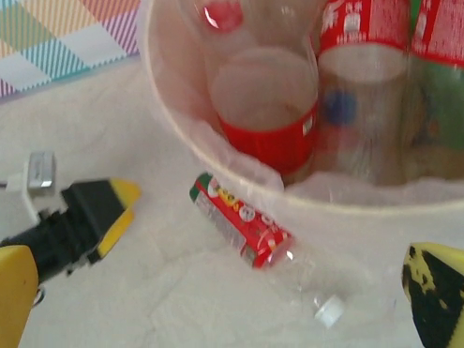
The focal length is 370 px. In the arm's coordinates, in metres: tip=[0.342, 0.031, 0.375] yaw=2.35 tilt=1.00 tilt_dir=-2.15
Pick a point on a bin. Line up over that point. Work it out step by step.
Bin: at (162, 78)
Going straight down, the gripper lands at: (324, 313)
Gap right in the picture ~ -0.053 m
Gap up in the picture ~ 0.114 m
Picture right, in the arm's axes = (cos(yaw), sin(yaw)) = (cos(2.35), sin(2.35)) = (-0.703, 0.711)
Picture up, in the arm's axes = (-sin(yaw), cos(yaw)) = (-0.711, -0.703)
Move = gap right * picture right + gap up * picture up = -0.053 * (-0.703, 0.711) + 0.114 * (-0.711, -0.703) = (-0.044, -0.118) m
Goal = tip + move = (0.342, 0.031) + (-0.044, -0.118) = (0.298, -0.087) m
Length of the move = sqrt((-0.044)**2 + (-0.118)**2) = 0.126 m
Lined up before the move (within 0.02 m)? 0.126 >= 0.02, so no
